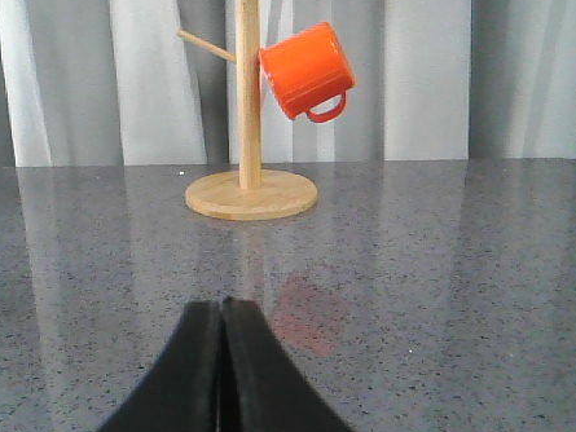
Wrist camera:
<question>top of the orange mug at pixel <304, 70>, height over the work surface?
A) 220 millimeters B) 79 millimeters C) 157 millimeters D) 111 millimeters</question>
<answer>C</answer>
